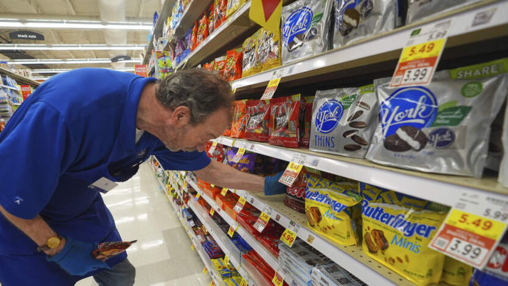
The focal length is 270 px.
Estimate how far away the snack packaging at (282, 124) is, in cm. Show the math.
Edge pixels: (285, 96), (283, 147)
Physical size ~ 17.8 cm
Size in the image = sqrt((285 - 283)**2 + (147 - 96)**2) = 51 px
Distance from the camera = focal length * physical size / size in the image = 270 * 17.8 / 51 = 94.2 cm
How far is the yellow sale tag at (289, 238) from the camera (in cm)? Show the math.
Edge pixels: (292, 230), (284, 243)
Physical size ~ 4.8 cm
Size in the image = sqrt((292 - 284)**2 + (243 - 230)**2) = 15 px
Distance from the camera = focal length * physical size / size in the image = 270 * 4.8 / 15 = 86.4 cm
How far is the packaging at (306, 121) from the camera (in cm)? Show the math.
Edge pixels: (307, 96), (303, 147)
Physical size ~ 18.5 cm
Size in the image = sqrt((307 - 303)**2 + (147 - 96)**2) = 51 px
Distance from the camera = focal length * physical size / size in the image = 270 * 18.5 / 51 = 97.9 cm
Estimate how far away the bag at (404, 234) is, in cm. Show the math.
Edge pixels: (361, 183), (437, 283)
Physical size ~ 27.6 cm
Size in the image = sqrt((437 - 361)**2 + (283 - 183)**2) = 126 px
Distance from the camera = focal length * physical size / size in the image = 270 * 27.6 / 126 = 59.1 cm
